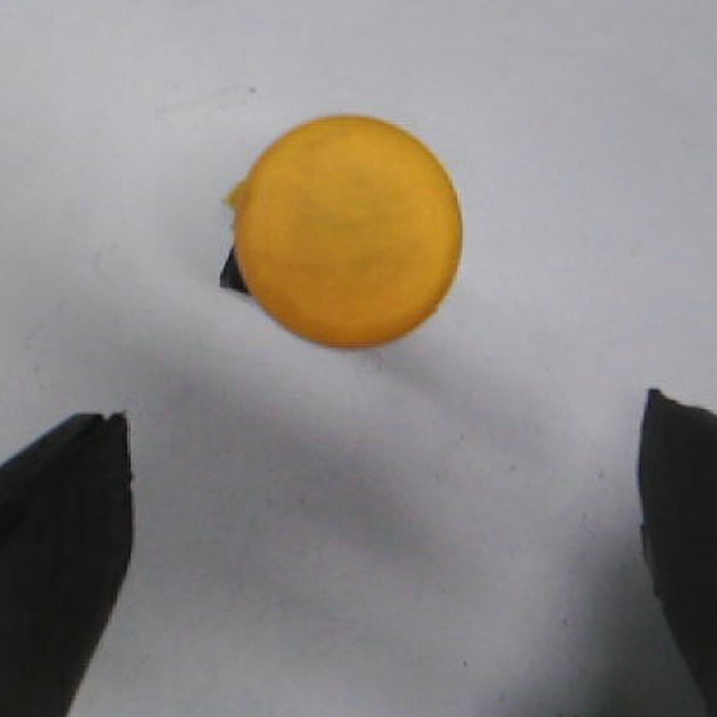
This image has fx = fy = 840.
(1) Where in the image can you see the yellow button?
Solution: (351, 232)
